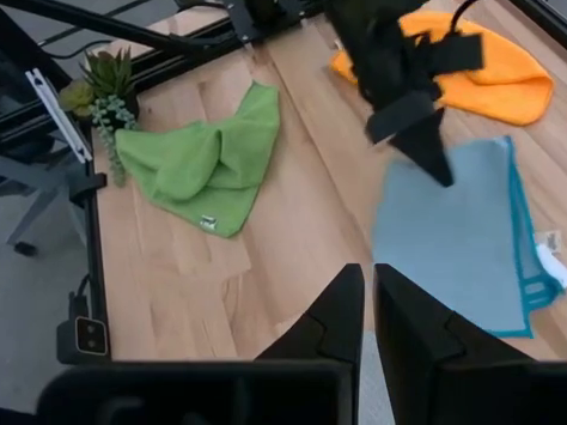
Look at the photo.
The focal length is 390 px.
How far in front of the end effector tip, along its axis, is the white tag located at column 555, row 267?
Answer:
27.3cm
Left or right of the gripper: the white tag located at column 555, row 267?
Answer:
right
So is the light blue microfiber towel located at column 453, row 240 left of the fingers, or right of them?
Answer:
right
